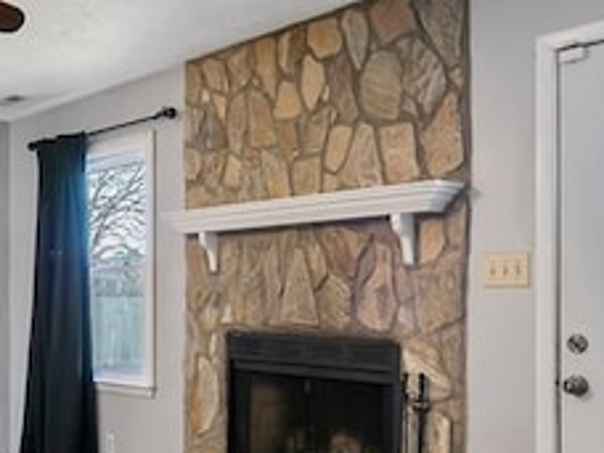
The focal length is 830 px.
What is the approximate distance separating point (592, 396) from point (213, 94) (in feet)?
7.61

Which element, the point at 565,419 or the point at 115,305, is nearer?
the point at 565,419

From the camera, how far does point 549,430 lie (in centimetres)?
317

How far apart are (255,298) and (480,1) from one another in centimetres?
159

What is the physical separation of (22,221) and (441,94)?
3195 millimetres

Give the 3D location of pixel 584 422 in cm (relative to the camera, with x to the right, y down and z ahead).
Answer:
(94, 69, 313)

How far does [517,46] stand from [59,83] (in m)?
2.60

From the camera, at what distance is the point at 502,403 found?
10.8ft

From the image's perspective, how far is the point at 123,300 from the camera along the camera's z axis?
4931 mm

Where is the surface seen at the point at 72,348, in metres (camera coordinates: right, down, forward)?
(-1.40, 0.74, 4.90)

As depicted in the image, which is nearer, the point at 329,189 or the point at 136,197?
the point at 329,189

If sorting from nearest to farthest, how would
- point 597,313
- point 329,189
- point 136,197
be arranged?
point 597,313 < point 329,189 < point 136,197

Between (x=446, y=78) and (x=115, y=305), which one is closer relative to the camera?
(x=446, y=78)

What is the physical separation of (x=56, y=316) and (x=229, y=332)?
4.48 ft

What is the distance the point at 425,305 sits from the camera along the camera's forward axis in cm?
352

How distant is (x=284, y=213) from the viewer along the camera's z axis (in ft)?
12.7

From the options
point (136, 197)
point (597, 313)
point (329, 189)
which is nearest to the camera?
point (597, 313)

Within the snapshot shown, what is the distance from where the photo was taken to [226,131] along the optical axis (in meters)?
4.36

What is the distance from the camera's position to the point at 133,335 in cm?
483

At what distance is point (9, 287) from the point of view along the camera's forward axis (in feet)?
18.4

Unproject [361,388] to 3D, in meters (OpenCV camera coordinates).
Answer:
(0.24, 0.72, 3.78)

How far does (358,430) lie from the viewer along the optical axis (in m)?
3.83

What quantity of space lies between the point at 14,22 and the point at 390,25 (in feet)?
5.71
